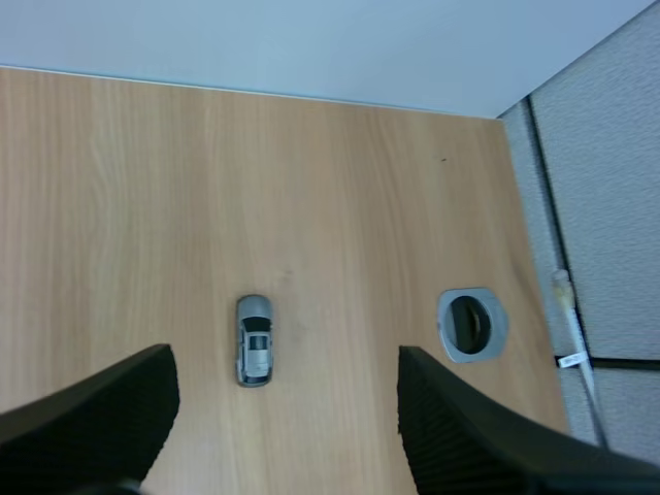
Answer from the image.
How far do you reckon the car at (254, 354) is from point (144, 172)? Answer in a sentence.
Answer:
In the real scene, the car at (254, 354) and point (144, 172) are separated by 0.163m, point to point.
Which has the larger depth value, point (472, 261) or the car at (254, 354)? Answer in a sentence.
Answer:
Comparing how far point (472, 261) and the car at (254, 354) are from the camera, the farther is point (472, 261).
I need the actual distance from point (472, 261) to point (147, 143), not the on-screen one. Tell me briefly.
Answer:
Going straight from point (472, 261) to point (147, 143) covers 0.314m.
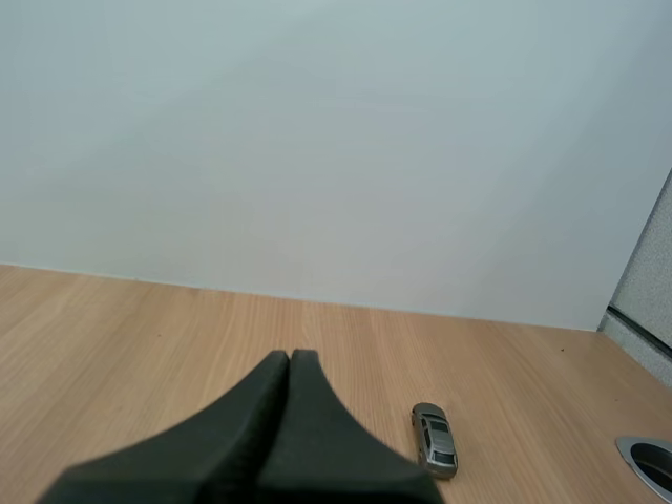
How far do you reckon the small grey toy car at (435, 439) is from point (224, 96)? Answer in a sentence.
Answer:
In the real scene, the small grey toy car at (435, 439) and point (224, 96) are separated by 0.368m, point to point.
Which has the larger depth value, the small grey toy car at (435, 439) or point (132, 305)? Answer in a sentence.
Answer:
Comparing how far the small grey toy car at (435, 439) and point (132, 305) are from the camera, the farther is point (132, 305).
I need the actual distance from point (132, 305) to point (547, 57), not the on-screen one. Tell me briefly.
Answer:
Going straight from point (132, 305) to point (547, 57) covers 0.506m.
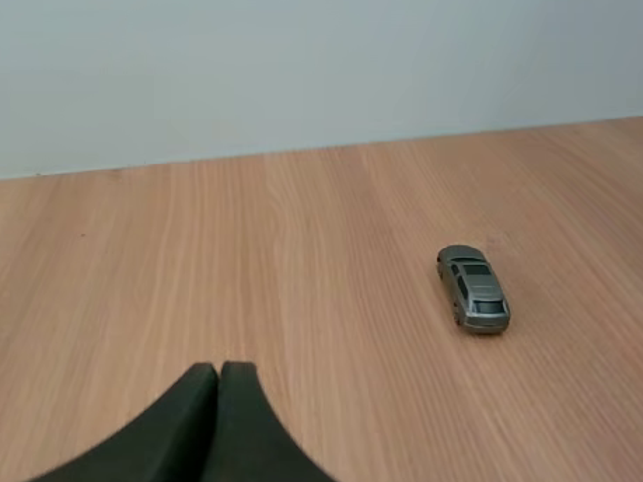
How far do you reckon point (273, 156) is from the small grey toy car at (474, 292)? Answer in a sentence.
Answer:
In the real scene, point (273, 156) and the small grey toy car at (474, 292) are separated by 0.242m, point to point.
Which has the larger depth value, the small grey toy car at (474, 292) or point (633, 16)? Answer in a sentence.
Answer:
Comparing how far the small grey toy car at (474, 292) and point (633, 16) are from the camera, the farther is point (633, 16).
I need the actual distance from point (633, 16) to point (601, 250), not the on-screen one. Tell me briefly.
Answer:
Going straight from point (633, 16) to point (601, 250) covers 0.235m.
